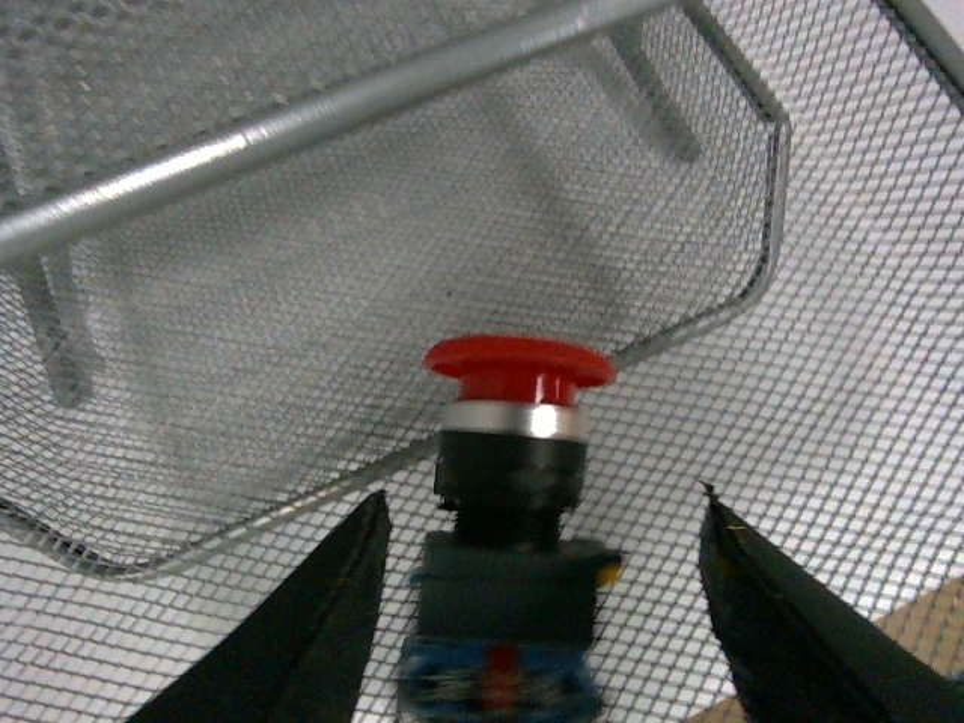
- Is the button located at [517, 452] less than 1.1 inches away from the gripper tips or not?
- Yes.
